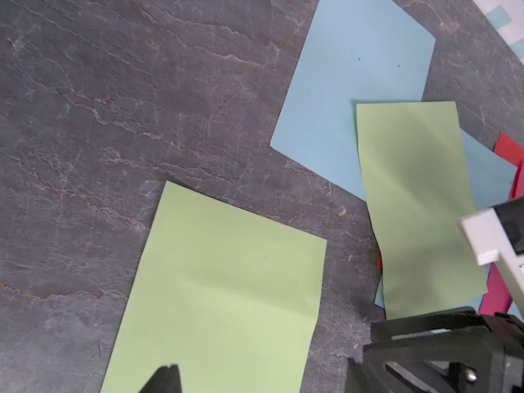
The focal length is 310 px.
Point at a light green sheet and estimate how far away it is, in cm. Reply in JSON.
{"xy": [221, 314], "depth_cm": 23.0}
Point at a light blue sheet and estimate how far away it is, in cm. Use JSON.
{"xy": [367, 51], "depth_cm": 31.5}
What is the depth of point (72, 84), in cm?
20.8
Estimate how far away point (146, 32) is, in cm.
23.0
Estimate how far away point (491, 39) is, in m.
0.405
